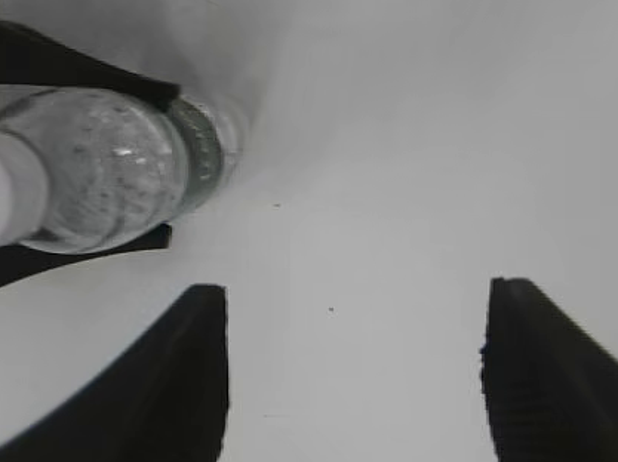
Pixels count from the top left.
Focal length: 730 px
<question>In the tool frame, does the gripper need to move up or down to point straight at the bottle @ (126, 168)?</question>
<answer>down</answer>
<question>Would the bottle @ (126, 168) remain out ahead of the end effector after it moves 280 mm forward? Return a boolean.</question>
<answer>false</answer>
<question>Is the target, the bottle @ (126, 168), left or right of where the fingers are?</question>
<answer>left</answer>
